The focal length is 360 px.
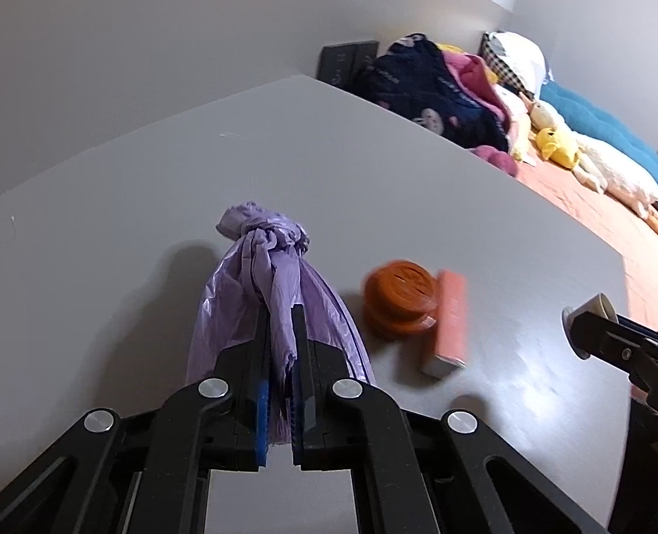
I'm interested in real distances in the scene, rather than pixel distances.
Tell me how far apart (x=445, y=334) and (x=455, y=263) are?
0.087 metres

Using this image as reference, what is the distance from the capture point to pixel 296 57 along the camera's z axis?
1.419 feet

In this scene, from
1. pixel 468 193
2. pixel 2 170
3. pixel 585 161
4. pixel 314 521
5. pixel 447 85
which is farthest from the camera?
pixel 585 161

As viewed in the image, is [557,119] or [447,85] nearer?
[447,85]

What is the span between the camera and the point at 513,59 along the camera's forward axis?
4.562 ft

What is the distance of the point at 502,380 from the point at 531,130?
1.554 metres

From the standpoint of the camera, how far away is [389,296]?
0.612 ft

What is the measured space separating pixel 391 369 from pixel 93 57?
0.314 m

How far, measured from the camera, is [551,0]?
5.761ft

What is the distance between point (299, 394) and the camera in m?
0.082

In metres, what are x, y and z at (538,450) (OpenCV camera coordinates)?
(0.130, 0.112, 0.173)

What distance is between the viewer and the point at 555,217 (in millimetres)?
350

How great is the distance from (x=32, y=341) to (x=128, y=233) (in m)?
0.098

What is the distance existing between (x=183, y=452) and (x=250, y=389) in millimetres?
26

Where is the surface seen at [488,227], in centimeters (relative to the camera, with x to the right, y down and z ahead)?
(14.4, -3.3, 30.3)

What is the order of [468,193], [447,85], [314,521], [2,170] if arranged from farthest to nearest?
[447,85] → [468,193] → [2,170] → [314,521]

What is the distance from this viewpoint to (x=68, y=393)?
0.453 ft

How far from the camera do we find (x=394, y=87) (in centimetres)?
53.1

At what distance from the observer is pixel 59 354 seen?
14.9 cm

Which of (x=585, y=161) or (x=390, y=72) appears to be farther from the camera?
(x=585, y=161)

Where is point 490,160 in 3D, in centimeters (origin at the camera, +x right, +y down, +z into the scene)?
(23.3, -14.5, 46.5)

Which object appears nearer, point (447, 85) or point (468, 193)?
point (468, 193)

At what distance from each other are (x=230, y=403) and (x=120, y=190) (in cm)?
22.8
